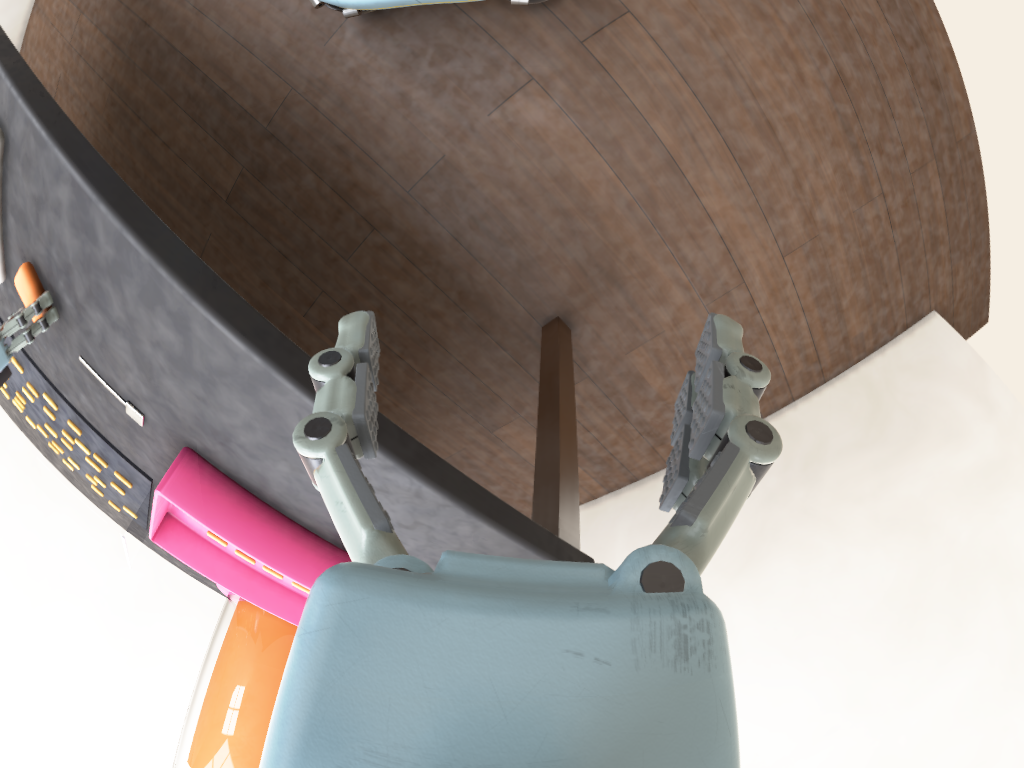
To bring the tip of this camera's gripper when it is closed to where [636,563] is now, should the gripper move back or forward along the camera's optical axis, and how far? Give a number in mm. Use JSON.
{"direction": "back", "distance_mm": 86}

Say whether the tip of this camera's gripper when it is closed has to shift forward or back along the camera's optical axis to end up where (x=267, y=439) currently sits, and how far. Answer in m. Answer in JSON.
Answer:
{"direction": "forward", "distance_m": 0.268}

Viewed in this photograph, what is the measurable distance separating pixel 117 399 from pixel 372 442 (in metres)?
0.651

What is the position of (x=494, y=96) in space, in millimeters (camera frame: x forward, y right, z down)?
(755, -40, -652)

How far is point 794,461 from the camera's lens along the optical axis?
110.6 cm

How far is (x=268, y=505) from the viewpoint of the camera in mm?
516

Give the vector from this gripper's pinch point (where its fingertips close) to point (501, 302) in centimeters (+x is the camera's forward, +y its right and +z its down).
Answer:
(96.3, -3.8, -21.2)

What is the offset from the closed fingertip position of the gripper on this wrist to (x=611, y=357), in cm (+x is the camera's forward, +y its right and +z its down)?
(105.0, 29.2, -6.6)

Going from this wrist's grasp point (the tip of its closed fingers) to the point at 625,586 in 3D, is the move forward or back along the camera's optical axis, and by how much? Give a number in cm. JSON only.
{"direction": "back", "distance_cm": 8.9}

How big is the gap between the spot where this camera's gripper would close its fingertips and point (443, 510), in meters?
0.369

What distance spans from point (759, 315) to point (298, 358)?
1.184 metres

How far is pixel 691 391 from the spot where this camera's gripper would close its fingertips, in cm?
5.9

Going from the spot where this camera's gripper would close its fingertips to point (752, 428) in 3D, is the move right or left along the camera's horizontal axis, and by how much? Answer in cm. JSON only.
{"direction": "right", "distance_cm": 4.8}

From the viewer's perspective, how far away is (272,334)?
1.166 feet

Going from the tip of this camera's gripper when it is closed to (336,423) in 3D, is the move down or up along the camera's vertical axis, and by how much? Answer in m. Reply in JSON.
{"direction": "down", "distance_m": 0.024}

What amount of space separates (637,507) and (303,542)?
50.21 inches

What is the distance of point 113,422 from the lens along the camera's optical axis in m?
0.459

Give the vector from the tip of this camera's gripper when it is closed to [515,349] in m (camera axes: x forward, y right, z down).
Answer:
(1.062, 0.002, -0.089)

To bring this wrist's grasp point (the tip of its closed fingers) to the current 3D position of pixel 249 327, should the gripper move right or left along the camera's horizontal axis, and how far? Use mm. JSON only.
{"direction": "left", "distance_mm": 266}

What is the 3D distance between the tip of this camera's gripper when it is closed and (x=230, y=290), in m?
0.357
